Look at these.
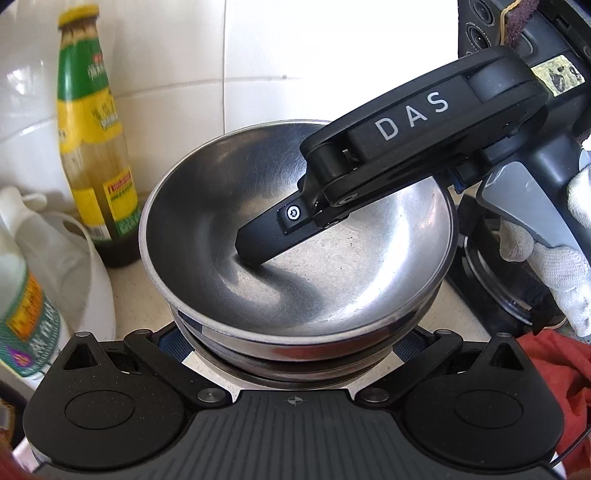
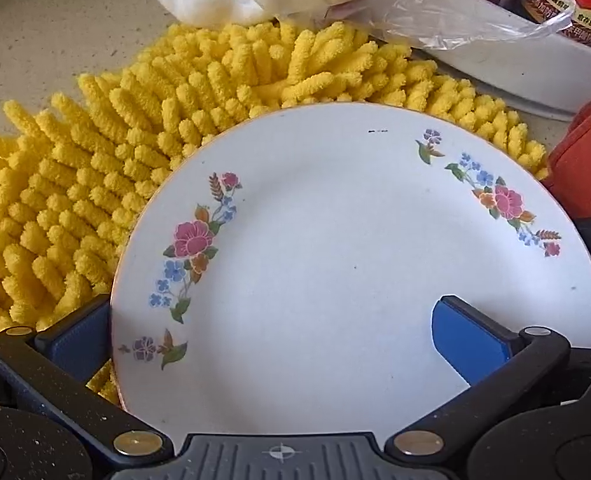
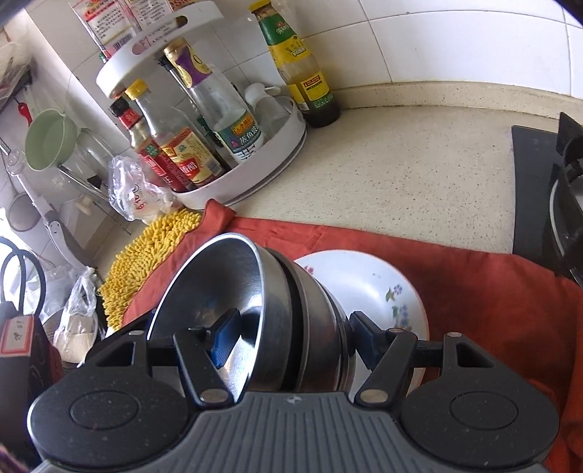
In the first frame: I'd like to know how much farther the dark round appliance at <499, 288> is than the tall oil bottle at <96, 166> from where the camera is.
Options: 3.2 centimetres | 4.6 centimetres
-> 4.6 centimetres
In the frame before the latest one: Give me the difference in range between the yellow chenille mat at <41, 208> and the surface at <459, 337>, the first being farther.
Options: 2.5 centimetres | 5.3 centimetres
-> 2.5 centimetres
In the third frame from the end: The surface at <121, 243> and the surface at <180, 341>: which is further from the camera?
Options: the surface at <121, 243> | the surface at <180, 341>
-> the surface at <121, 243>
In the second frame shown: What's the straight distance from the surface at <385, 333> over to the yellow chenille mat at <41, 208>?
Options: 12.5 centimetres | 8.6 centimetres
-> 12.5 centimetres
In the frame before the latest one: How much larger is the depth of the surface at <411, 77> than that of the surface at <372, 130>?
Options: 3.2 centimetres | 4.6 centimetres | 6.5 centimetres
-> 4.6 centimetres
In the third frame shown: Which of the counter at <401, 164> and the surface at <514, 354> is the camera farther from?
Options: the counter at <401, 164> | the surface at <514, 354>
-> the counter at <401, 164>
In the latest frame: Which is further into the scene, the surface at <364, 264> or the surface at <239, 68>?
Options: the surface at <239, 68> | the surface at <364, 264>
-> the surface at <239, 68>
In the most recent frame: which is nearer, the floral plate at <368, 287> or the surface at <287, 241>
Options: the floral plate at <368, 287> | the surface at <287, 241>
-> the floral plate at <368, 287>
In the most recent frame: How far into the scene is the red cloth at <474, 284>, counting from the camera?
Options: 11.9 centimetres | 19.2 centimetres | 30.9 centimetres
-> 19.2 centimetres
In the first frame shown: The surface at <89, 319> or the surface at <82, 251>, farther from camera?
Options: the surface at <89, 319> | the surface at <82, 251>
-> the surface at <82, 251>
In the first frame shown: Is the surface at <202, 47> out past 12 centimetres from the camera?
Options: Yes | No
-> Yes
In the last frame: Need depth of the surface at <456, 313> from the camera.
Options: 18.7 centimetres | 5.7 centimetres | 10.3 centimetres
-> 18.7 centimetres
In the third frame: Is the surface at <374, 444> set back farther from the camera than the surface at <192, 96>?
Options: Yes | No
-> No
